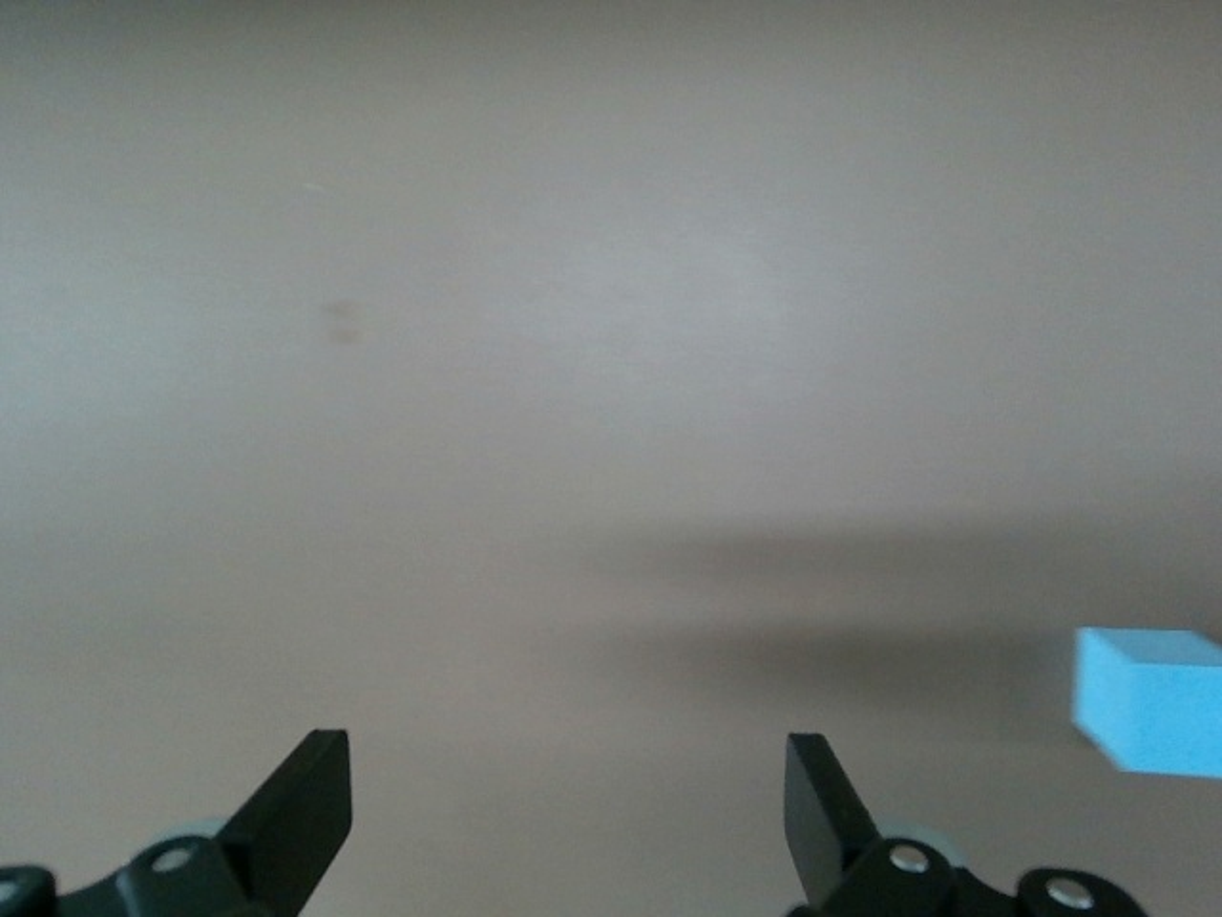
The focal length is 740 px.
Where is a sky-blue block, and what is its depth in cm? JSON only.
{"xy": [1148, 686], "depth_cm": 38.4}
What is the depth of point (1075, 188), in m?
0.418
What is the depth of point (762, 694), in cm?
48.0
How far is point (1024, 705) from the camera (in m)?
0.450
